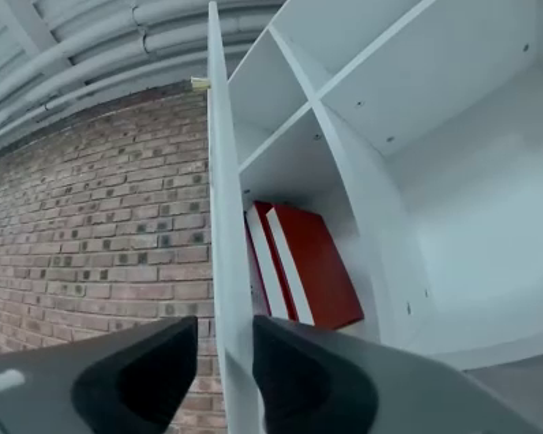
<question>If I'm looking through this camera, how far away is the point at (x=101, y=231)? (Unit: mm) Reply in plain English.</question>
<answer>From the lens, the point at (x=101, y=231) is about 635 millimetres away.</answer>
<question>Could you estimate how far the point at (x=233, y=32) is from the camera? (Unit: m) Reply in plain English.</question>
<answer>The point at (x=233, y=32) appears at a camera distance of 0.802 metres.</answer>
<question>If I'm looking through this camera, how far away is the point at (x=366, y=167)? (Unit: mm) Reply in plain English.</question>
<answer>From the lens, the point at (x=366, y=167) is about 262 millimetres away.</answer>
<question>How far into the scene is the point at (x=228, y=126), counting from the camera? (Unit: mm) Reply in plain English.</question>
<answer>Seen from the camera, the point at (x=228, y=126) lies at a depth of 150 millimetres.</answer>
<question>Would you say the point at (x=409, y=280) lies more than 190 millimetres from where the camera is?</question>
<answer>yes</answer>
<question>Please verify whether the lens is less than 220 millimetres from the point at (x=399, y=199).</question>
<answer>no</answer>
